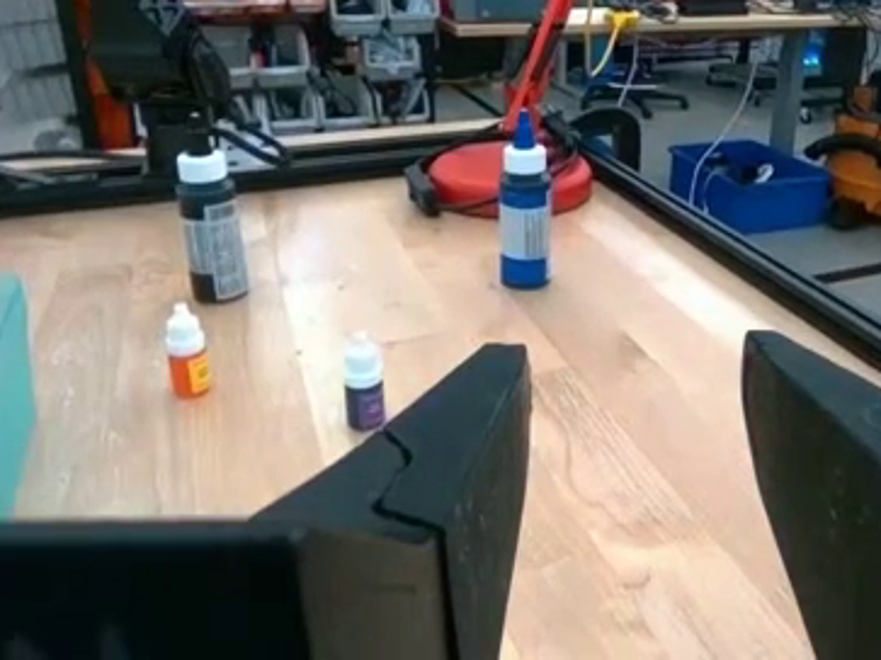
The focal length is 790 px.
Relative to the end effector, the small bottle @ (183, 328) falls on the left.
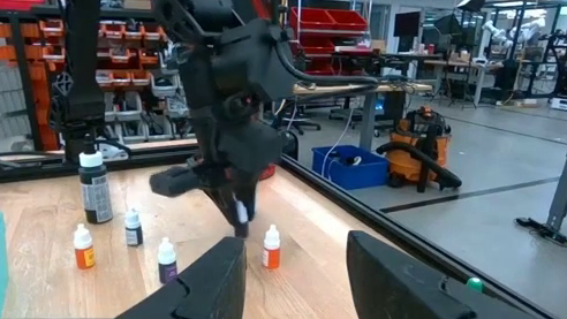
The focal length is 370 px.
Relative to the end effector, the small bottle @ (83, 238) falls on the left.
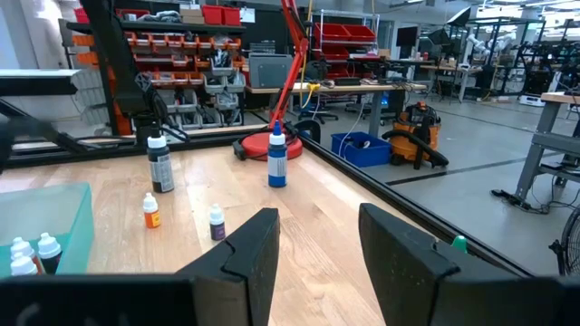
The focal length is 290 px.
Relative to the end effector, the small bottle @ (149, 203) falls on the left.
